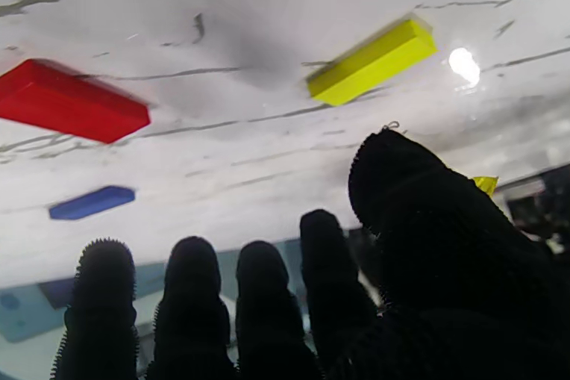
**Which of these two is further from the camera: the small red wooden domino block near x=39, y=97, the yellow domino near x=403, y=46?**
yellow domino

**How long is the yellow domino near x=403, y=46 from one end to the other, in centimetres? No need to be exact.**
5

